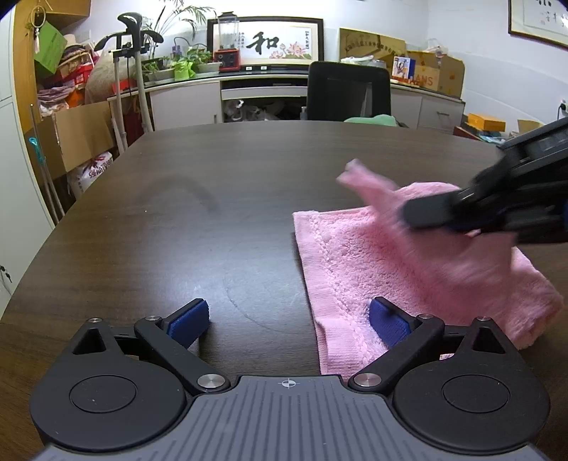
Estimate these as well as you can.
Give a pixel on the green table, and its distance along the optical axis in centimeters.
not visible
